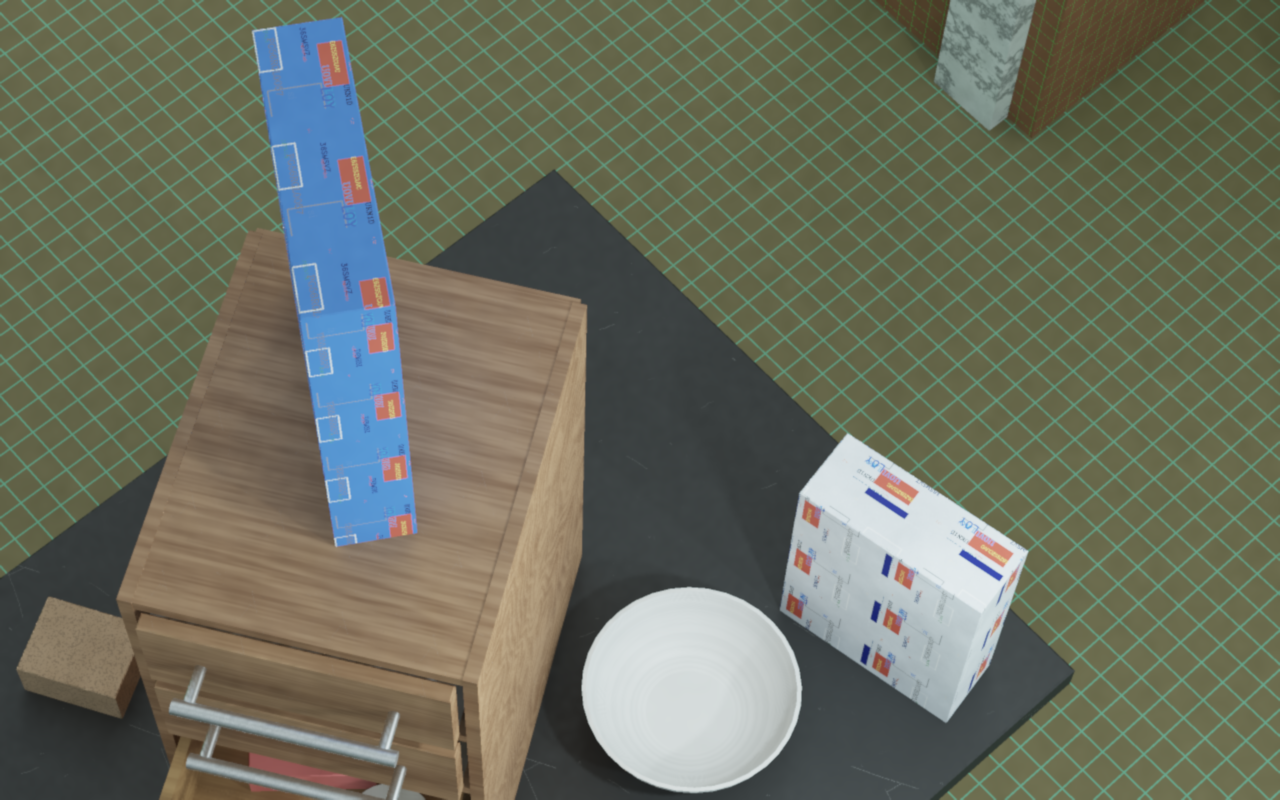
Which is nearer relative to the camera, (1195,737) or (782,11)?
(1195,737)

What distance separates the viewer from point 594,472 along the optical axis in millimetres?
2327

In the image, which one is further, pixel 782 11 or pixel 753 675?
pixel 782 11

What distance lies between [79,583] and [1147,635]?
4.499 ft

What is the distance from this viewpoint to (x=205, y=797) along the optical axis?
2.07 m

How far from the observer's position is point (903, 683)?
2227 millimetres

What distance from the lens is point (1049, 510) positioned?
10.712ft

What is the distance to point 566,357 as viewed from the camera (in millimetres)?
1922

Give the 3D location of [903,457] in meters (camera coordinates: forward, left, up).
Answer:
(3.292, -0.301, -0.066)

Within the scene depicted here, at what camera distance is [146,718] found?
221.7cm

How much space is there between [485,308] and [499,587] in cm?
20.6

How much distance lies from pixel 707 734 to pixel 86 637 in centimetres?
48.2

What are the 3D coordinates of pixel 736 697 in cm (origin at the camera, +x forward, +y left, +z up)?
(223.3, -7.5, -23.1)

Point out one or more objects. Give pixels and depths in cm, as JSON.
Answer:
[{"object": "box", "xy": [898, 577], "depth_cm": 209.0}]

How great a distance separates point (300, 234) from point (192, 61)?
6.447 ft

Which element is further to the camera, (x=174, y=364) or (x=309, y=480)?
(x=174, y=364)

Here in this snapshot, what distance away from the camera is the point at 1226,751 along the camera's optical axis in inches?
123.33

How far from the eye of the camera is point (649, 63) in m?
3.54
